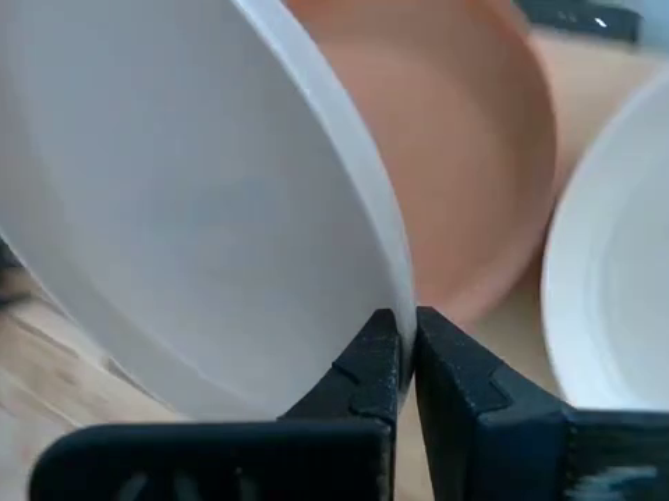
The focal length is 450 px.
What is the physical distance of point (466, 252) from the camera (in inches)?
8.40

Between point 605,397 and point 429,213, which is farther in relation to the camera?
point 429,213

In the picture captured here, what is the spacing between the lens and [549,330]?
0.17 meters

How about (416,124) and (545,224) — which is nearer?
(545,224)

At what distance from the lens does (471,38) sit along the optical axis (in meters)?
0.21

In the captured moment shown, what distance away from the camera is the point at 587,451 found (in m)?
0.04

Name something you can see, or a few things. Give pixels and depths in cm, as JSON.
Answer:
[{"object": "peach plate", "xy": [467, 181], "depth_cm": 21.9}]

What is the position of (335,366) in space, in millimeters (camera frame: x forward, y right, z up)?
(75, 0, -19)

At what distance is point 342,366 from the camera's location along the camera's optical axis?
0.243 feet

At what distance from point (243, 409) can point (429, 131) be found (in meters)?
0.16

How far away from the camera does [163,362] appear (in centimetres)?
17.9

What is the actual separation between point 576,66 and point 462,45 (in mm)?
56

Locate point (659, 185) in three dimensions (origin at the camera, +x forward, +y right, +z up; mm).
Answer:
(173, 131, 26)

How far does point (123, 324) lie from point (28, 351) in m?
0.53

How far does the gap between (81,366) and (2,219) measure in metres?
0.45

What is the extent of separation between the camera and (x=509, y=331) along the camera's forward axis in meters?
0.20

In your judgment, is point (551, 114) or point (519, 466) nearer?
point (519, 466)

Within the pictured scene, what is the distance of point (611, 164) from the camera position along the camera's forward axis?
0.551ft
